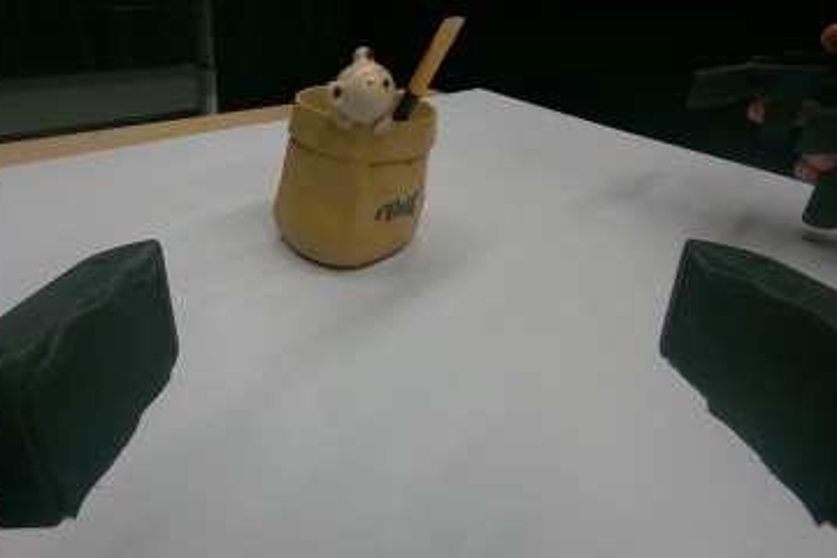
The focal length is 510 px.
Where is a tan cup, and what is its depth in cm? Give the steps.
Pixel: (352, 191)
Edges: (285, 168), (425, 191)
Size in pixels = sqrt((425 - 285)**2 + (191 - 168)**2) = 142 px
Real size ~ 7.5 cm
Depth = focal length * real size / size in pixels = 510 * 7.5 / 142 = 26.9 cm
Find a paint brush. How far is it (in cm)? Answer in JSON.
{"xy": [415, 91], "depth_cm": 22.6}
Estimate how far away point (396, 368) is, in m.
0.213
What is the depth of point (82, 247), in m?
0.261
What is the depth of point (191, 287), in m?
0.243
